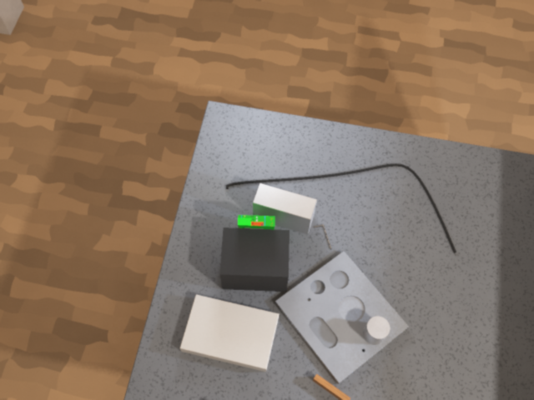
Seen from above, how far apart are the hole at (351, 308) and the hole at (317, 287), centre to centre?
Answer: About 7.4 centimetres
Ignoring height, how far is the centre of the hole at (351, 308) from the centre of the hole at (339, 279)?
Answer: About 5.9 centimetres
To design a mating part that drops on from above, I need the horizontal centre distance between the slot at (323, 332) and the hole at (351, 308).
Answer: About 7.0 centimetres
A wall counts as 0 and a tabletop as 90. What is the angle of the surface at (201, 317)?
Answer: About 90 deg
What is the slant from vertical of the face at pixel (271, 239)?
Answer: About 90 deg
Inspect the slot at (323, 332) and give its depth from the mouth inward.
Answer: About 0.5 centimetres
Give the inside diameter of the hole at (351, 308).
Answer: About 5.0 centimetres
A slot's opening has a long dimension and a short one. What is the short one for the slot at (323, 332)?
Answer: About 3.0 centimetres
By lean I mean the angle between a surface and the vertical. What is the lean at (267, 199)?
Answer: About 90 deg
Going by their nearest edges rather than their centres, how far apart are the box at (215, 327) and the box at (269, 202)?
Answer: About 17.7 centimetres
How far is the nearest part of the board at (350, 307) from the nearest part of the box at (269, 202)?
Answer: About 7.1 centimetres
